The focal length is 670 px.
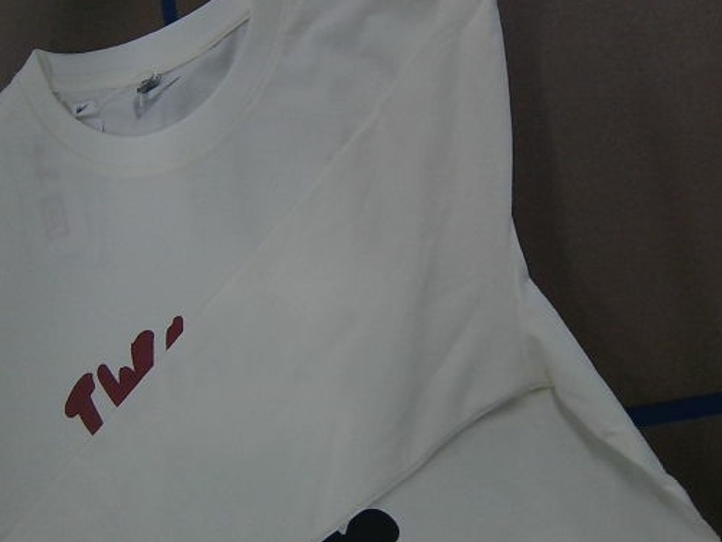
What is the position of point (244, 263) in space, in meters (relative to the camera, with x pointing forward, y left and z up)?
(0.394, 0.069, 0.005)

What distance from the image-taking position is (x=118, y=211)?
1.393ft

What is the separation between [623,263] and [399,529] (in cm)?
17.9

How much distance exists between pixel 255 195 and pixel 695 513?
280 millimetres

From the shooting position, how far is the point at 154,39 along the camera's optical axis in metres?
0.42

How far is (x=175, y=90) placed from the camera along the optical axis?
414 mm

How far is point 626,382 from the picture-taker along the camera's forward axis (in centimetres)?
32.0

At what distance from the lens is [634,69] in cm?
32.3

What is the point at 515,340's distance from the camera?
0.34 meters

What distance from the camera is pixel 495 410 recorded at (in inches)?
13.34

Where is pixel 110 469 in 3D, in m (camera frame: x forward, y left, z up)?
(0.418, 0.155, -0.123)

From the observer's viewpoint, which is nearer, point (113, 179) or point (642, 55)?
point (642, 55)

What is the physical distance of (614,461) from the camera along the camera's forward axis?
0.32 m

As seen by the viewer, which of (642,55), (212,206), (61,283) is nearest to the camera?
(642,55)

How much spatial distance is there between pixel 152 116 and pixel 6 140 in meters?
0.12

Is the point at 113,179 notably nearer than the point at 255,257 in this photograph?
No

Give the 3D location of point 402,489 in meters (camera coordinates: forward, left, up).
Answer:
(0.354, -0.022, -0.115)

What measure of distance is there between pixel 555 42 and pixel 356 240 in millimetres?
146

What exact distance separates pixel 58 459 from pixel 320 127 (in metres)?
0.27

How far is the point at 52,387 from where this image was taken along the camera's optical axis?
0.44m

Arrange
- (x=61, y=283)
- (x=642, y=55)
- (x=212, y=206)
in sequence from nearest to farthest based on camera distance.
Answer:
(x=642, y=55) < (x=212, y=206) < (x=61, y=283)

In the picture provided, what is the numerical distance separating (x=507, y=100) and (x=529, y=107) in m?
0.01

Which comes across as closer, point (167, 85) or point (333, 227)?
point (333, 227)
